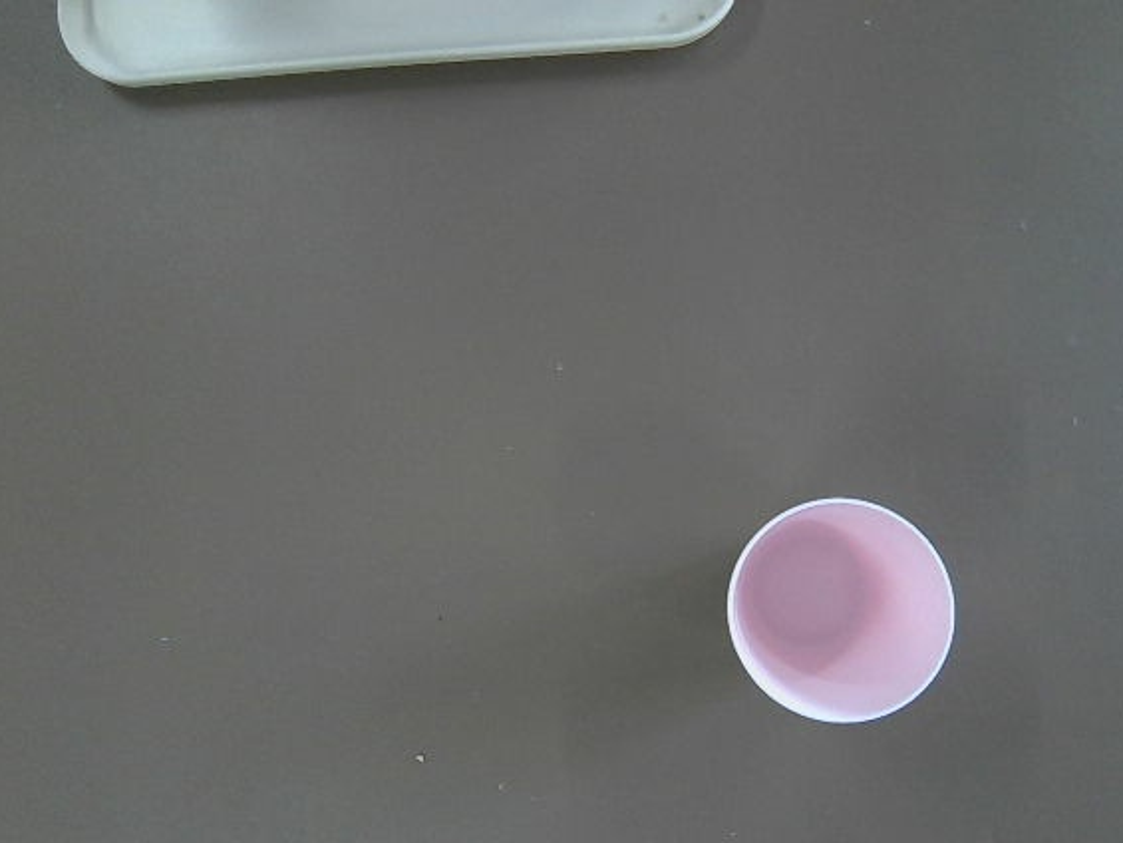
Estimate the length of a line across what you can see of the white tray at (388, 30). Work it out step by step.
Real size ≈ 27.6 cm
Edge pixels: (64, 43), (686, 43)
Size in pixels = 686 − 64 = 622 px
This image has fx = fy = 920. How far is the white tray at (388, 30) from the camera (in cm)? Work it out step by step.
Distance = focal length × real size ÷ size in pixels = 920 × 27.6 ÷ 622 = 40.8 cm
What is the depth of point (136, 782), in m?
0.40
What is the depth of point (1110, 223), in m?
0.40
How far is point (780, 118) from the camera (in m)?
0.40
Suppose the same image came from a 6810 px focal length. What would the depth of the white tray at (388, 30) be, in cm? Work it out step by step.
Distance = focal length × real size ÷ size in pixels = 6810 × 27.6 ÷ 622 = 302.2 cm
